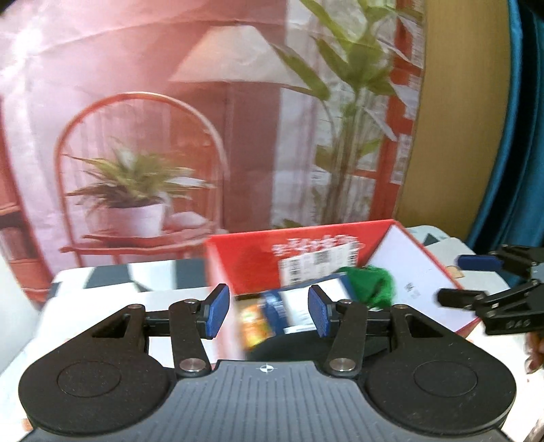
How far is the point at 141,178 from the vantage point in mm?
532

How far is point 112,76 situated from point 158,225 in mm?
377

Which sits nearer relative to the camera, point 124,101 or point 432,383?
point 432,383

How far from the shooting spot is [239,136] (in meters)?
0.536

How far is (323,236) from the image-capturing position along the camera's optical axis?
37.3 centimetres

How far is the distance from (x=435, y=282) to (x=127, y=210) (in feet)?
2.121

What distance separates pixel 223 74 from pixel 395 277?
1.639 feet

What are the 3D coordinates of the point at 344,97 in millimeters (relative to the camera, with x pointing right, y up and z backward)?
(187, 309, -526)

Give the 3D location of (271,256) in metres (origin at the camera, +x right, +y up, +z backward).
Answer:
(0.009, -0.040, -0.371)

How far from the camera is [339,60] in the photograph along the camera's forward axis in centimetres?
47.2

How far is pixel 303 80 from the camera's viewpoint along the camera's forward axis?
0.489 meters

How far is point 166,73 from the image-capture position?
1.393 ft

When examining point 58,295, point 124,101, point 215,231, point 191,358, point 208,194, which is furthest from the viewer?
point 215,231

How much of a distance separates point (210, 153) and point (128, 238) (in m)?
0.304

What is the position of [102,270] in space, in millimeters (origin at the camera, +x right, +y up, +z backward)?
(-333, -86, -442)

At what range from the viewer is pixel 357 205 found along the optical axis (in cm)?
70.1

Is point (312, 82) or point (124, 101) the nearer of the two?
point (124, 101)

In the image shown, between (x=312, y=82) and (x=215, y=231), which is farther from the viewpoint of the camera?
(x=215, y=231)

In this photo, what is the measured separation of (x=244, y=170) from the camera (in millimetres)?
583

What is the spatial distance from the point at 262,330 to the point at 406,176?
0.662 m

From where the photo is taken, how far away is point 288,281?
40.1 cm

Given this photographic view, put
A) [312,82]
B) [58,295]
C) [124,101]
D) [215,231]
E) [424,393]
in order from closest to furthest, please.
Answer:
[424,393], [58,295], [124,101], [312,82], [215,231]

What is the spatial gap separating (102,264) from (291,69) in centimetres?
69.9
